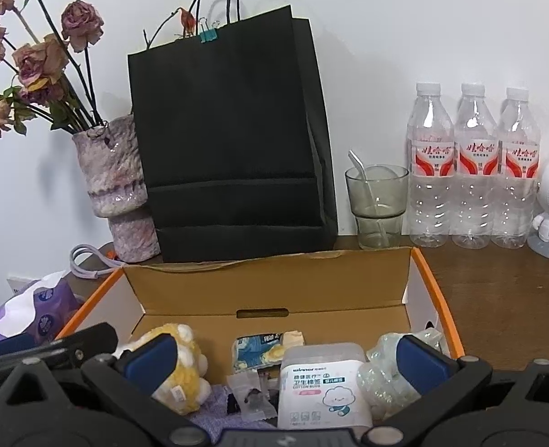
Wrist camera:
Q1. From the camera's point of view, how much farther is the box seen at (269, 288) than the white cotton swab pack seen at (322, 389) in cm? Round it. Reply in plain English.
A1. 14 cm more distance.

Q2. Is the spot at (448, 36) set back farther from the camera than the spot at (284, 356)?
A2. yes

Q3. Measure the straight-line distance from the box seen at (269, 288) to the spot at (448, 36). (in cm) Round it. Reply in plain English.
A3. That's roughly 40 cm.

Q4. How far back from the lens is the blue packet seen at (256, 350) in cm? Round it. Reply in plain English.
A4. 28 cm or so.

Q5. Is the spot at (182, 36) more distant from the camera than 30 cm?
A5. yes

Q6. What's the distance to the spot at (223, 159) from the camera position in cm? Round it. Reply in plain English.
A6. Somewhere near 42 cm.

Q7. Could you check if the spot at (194, 182) is closer to the camera than 20 cm?
A7. no

